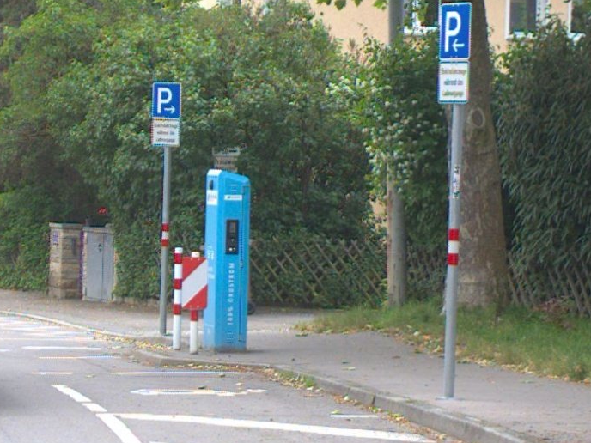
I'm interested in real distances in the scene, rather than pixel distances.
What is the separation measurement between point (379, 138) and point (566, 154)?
10.9 metres

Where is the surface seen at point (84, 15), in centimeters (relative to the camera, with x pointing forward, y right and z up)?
(4563, -327, 318)

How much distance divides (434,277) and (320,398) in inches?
483

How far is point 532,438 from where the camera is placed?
745 inches

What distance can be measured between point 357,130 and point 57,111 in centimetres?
557

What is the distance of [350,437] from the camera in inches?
801

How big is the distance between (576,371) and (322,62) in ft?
58.8

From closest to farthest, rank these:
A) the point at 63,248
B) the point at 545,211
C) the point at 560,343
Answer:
the point at 560,343
the point at 545,211
the point at 63,248

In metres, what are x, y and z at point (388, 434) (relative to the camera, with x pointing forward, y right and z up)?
(20.57, 0.64, -1.48)

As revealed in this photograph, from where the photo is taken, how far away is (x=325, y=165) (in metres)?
42.4

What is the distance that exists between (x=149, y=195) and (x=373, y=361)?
16.8m

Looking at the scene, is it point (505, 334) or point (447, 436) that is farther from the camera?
point (505, 334)

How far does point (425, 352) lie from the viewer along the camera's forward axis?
2897 centimetres

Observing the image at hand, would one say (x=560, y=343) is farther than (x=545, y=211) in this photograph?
No

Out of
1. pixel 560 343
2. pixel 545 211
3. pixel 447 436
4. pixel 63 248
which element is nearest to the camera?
pixel 447 436

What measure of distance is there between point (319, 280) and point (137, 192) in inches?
128

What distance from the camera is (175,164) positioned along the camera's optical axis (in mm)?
42512

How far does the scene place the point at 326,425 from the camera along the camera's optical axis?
21077mm

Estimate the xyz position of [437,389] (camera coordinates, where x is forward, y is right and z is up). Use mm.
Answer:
(23836, 1142, -1345)

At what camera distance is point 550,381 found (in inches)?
987

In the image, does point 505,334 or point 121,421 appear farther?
point 505,334

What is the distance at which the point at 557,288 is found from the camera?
3366 cm

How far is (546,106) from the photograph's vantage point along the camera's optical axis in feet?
109
